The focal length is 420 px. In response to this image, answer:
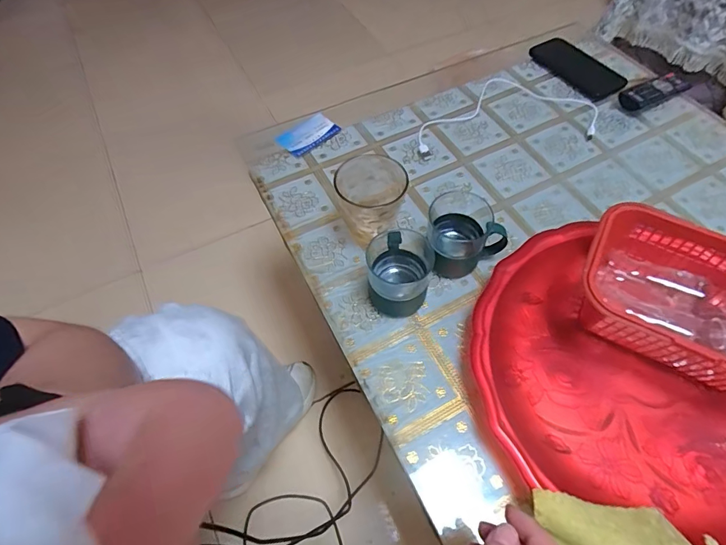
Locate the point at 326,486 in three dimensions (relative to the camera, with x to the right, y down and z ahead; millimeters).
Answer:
(-67, 406, 794)

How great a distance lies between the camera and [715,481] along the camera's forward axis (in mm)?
384

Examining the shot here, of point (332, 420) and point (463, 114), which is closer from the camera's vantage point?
point (463, 114)

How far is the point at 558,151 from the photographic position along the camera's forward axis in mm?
630

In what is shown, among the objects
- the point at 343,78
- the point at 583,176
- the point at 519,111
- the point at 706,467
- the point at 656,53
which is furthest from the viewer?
the point at 343,78

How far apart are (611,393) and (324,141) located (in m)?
0.514

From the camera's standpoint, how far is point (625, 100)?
2.180 feet

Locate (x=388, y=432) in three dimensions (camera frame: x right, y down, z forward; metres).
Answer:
(0.027, 0.164, 0.428)

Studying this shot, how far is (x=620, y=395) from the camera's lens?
1.414 ft

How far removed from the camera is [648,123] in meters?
0.664

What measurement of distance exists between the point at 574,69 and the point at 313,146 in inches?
20.30

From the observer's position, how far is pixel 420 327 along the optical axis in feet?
1.594

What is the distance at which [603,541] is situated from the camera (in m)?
0.333

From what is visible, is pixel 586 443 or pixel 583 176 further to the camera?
pixel 583 176

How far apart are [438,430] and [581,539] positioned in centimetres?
14.6

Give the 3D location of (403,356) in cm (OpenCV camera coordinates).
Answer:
(4.7, 9.4, 47.0)

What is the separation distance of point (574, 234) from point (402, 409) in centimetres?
29.3

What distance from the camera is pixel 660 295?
18.51 inches

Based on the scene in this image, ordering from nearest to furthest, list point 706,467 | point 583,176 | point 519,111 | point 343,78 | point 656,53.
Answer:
point 706,467 → point 583,176 → point 519,111 → point 656,53 → point 343,78

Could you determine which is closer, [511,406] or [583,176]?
[511,406]

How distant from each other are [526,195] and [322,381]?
1.923 feet

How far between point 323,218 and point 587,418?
1.294 ft

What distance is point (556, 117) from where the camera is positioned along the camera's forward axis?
67.1cm
